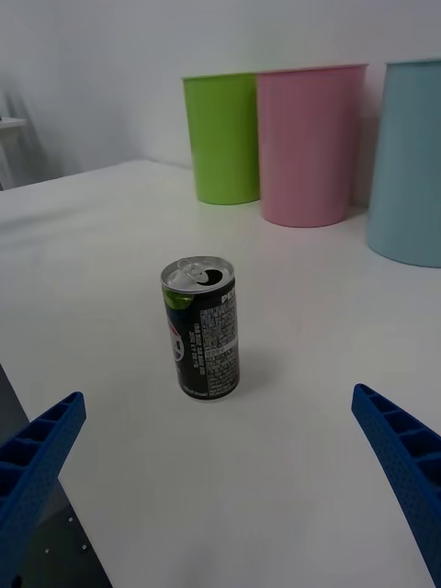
depth order the point at (284, 453) vs the point at (157, 568) - farther: the point at (284, 453)
the can at (203, 328) camera distance: 249 millimetres
lens-to-point at (93, 488) distance: 230 millimetres
depth at the point at (272, 495): 219 millimetres
farther from lens, the point at (241, 519) or the point at (175, 168): the point at (175, 168)
measured distance the can at (203, 328) to the point at (241, 519): 118 millimetres
the point at (344, 345) depth: 333 millimetres
true distance the point at (175, 168) to the point at (157, 568): 977 millimetres
